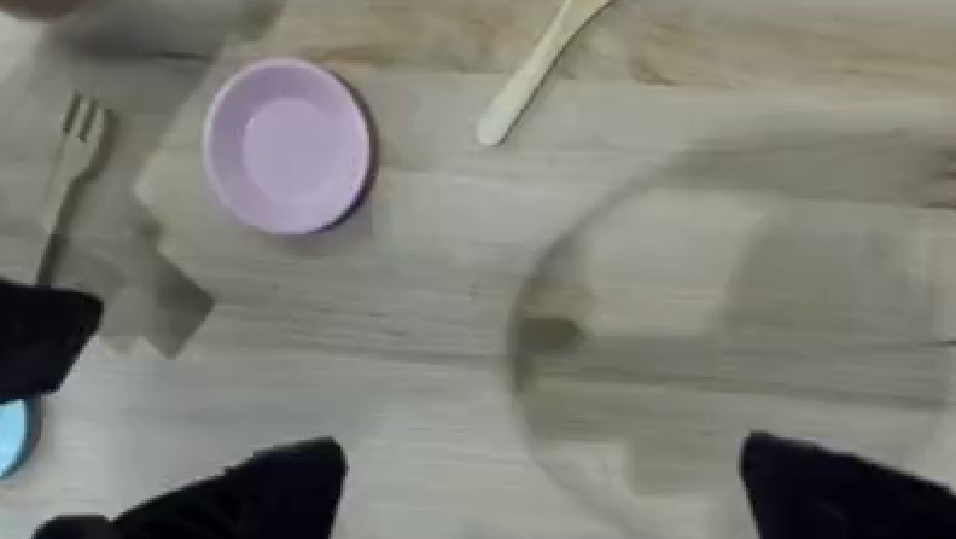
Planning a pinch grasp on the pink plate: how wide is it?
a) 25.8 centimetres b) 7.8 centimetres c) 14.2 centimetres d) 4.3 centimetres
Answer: b)
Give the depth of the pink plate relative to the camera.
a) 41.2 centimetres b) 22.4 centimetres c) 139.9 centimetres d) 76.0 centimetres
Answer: a)
